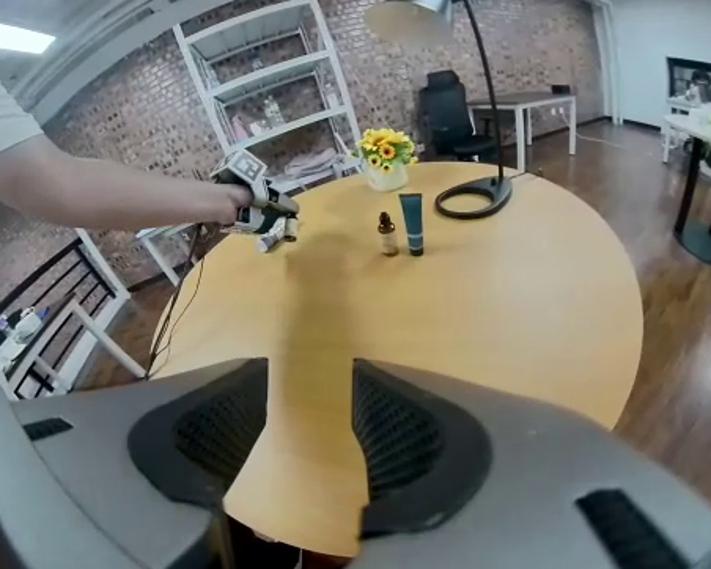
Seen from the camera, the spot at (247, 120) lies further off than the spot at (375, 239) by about 124 cm.
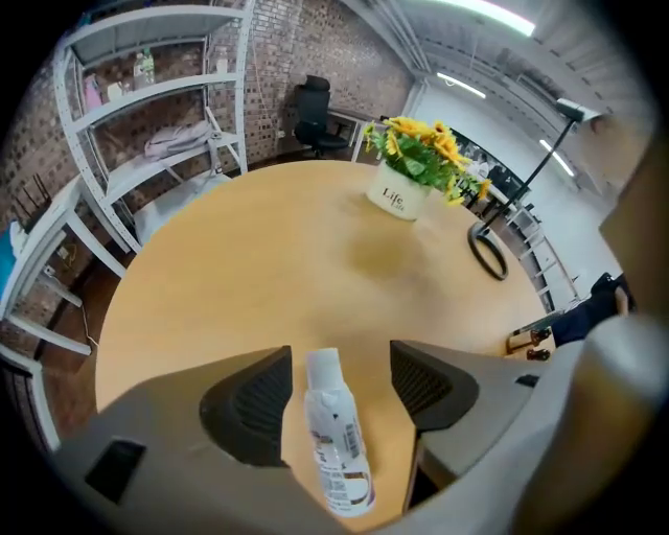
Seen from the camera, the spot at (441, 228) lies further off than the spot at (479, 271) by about 5 cm.
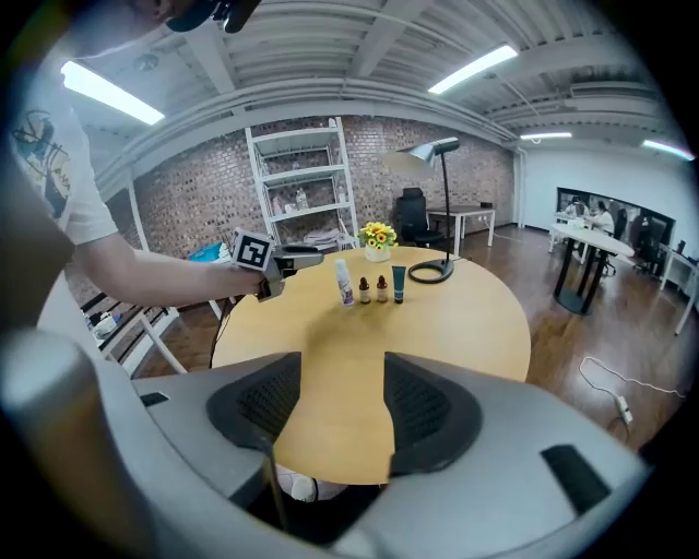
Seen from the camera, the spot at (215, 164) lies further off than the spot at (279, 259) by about 137 cm.
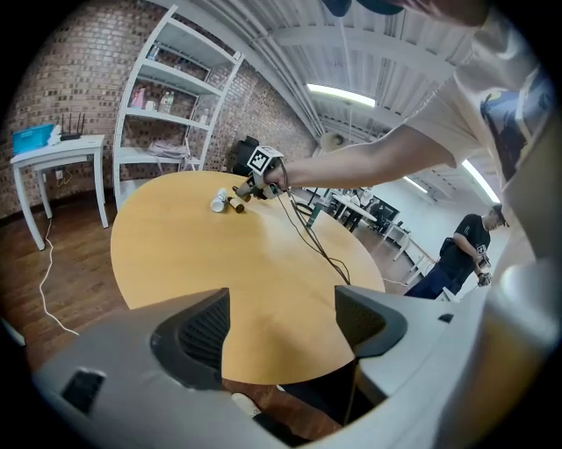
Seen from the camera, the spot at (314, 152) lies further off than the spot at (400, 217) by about 122 cm.
